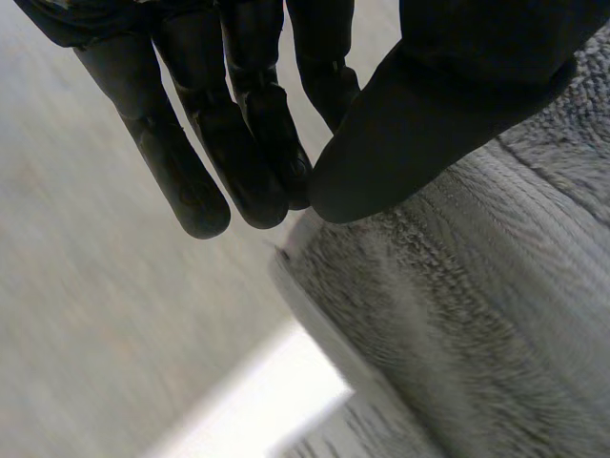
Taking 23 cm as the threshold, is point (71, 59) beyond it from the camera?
yes
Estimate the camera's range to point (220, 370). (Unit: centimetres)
57.6 cm
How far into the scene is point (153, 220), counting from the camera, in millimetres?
545 mm
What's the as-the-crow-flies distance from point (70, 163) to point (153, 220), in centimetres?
13.3 cm
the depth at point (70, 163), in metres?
0.509 m
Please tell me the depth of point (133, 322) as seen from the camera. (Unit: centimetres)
53.3 cm
